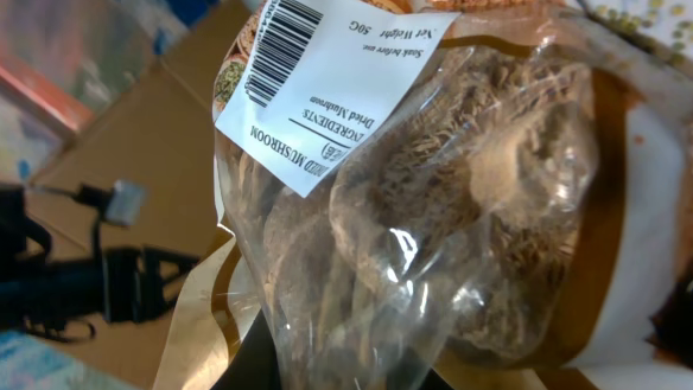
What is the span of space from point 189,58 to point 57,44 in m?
0.230

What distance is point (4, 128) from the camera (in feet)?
2.326

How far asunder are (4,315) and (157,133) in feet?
1.824

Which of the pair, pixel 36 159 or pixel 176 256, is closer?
pixel 176 256

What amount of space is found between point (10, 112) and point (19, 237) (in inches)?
22.11

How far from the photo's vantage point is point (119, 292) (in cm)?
33.0

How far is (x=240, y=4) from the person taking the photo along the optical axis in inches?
31.85

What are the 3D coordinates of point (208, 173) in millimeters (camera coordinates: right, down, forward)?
(-307, -48, 854)

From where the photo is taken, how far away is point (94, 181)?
2.544 ft

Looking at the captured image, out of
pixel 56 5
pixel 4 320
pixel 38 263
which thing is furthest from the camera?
pixel 56 5

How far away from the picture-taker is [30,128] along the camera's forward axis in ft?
2.376

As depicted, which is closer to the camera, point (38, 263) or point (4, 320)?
point (4, 320)

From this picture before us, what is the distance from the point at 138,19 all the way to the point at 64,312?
0.635 m

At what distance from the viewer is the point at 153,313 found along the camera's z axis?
13.23 inches

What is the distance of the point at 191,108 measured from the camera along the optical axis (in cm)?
81.5

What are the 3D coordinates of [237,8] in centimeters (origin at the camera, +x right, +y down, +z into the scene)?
(-23.1, -39.6, 80.9)

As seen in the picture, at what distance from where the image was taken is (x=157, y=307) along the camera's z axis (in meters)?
0.338

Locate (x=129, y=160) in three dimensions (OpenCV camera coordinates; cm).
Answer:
(-44.9, -7.1, 79.2)

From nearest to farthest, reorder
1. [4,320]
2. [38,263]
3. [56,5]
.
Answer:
[4,320], [38,263], [56,5]

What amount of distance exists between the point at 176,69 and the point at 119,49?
10.8cm

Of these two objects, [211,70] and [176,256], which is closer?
[176,256]

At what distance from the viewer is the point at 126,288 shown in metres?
0.333

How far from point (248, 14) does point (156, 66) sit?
22.3 cm
